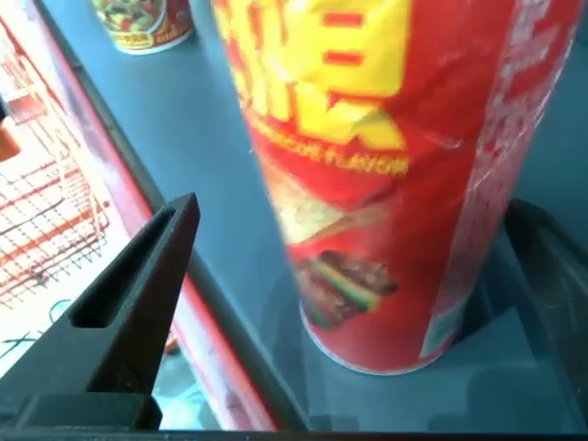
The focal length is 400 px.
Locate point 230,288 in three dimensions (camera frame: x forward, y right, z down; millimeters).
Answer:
(185, -28, 31)

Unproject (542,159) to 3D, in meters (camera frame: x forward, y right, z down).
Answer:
(0.200, 0.131, -0.032)

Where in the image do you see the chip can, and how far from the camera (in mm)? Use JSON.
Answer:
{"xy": [414, 183], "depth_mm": 68}

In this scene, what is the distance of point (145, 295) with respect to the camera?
0.287 ft

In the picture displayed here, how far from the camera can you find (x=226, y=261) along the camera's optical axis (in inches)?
7.63

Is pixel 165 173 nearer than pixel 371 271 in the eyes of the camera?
No

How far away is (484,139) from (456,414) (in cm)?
11.4

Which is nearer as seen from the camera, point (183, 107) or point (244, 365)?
point (244, 365)

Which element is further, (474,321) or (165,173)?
(165,173)

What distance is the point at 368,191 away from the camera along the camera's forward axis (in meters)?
0.071

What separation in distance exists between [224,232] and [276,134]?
138mm

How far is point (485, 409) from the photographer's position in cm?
13.5

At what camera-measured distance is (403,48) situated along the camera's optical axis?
0.049 metres

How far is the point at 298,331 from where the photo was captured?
6.54 inches

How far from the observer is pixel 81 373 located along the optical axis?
0.229 ft

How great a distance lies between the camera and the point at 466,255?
0.091 meters
